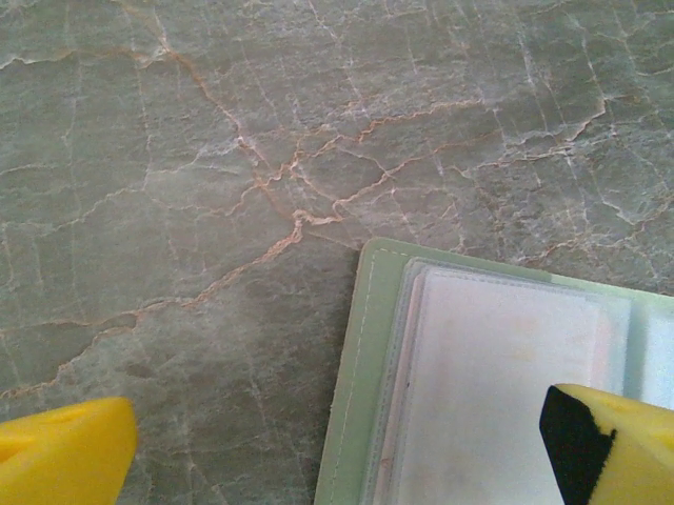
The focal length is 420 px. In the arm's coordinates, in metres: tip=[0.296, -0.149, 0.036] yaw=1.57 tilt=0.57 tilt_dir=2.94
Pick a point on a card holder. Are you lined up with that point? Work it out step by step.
Card holder: pixel (353, 368)
Going straight down, the gripper lands at: (326, 383)
Error right in the image ≈ 0.008 m
Error up in the image ≈ 0.004 m
Image right, in the arm's axes = (cos(yaw), sin(yaw)) = (cos(1.57), sin(1.57)) = (0.001, 1.000)
Image up, in the arm's axes = (-sin(yaw), cos(yaw)) = (-1.000, 0.001)
Move = error right * image right + error up * image up = 0.008 * (0.001, 1.000) + 0.004 * (-1.000, 0.001) = (-0.004, 0.008) m
Goal = tip + move = (0.296, -0.149) + (-0.004, 0.008) = (0.292, -0.141) m
Length of the move = sqrt((-0.004)^2 + 0.008^2) = 0.009 m
Lined up (within 0.02 m)? 0.009 < 0.02, so yes
